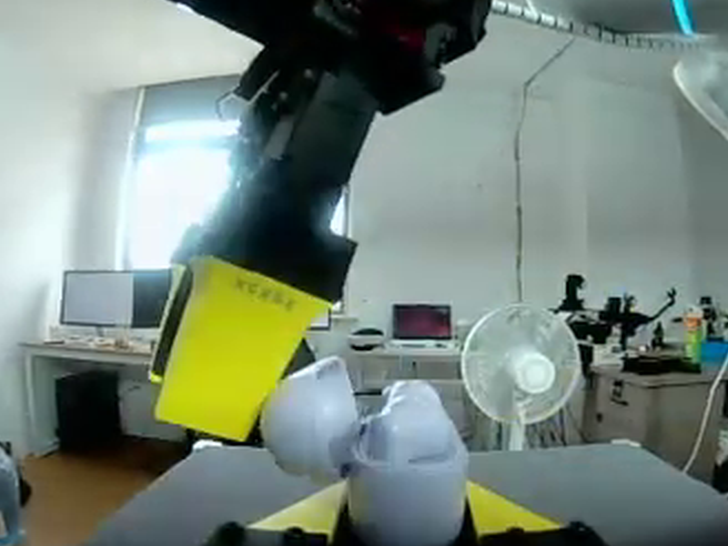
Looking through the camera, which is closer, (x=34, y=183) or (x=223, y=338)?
(x=223, y=338)

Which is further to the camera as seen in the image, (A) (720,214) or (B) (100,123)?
(B) (100,123)

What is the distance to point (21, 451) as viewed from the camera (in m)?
2.014

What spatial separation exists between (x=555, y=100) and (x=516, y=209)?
813 mm

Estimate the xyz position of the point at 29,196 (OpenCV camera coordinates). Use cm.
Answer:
(-199.9, -49.4, 224.5)

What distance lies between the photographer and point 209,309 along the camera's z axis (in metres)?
0.091

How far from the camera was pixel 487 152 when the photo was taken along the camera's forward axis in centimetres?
276.3

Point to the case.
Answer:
(391, 462)

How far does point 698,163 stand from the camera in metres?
2.545

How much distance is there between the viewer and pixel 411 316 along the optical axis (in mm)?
2432

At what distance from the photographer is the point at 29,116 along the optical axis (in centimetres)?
216.2

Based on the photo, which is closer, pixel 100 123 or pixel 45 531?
pixel 45 531

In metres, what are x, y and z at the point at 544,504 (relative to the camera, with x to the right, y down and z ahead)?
(0.193, 0.250, 0.433)

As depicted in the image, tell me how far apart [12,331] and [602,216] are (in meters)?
3.581

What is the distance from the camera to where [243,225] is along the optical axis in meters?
0.089

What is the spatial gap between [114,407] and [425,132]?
268.8 centimetres

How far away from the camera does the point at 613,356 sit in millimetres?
1598

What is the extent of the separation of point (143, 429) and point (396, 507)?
3190 millimetres
